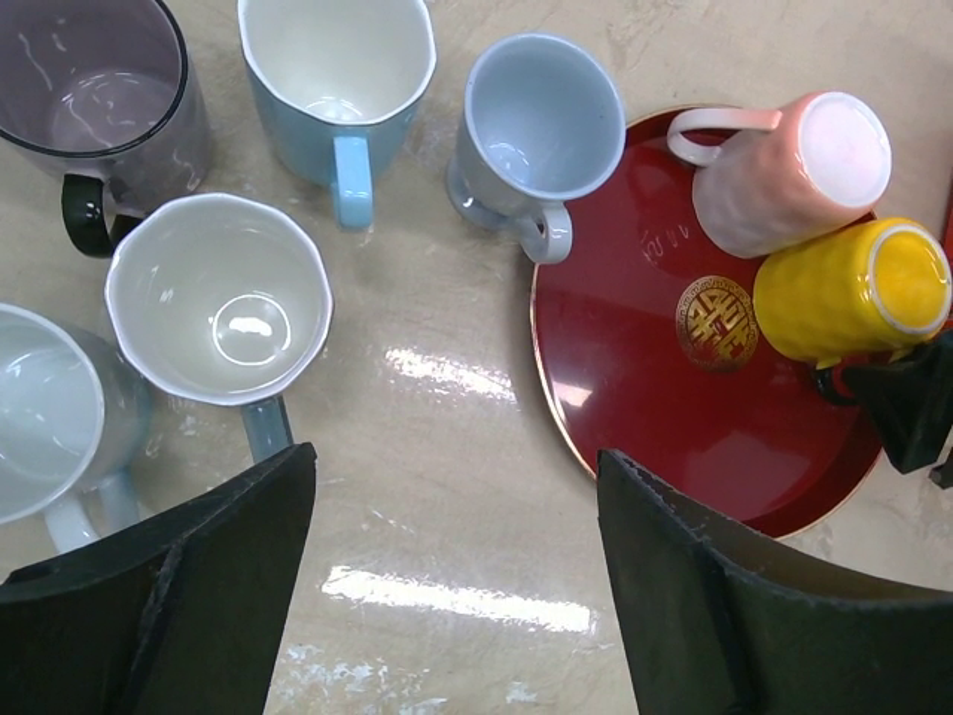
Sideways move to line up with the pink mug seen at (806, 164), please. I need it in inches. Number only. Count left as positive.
-7.6
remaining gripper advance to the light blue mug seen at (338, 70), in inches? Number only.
7.5
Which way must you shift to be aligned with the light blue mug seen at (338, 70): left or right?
left
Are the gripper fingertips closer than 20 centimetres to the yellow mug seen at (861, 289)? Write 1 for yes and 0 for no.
0
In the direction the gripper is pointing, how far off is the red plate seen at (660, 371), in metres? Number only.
0.180
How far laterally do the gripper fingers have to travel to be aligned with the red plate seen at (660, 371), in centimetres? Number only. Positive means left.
-12.9
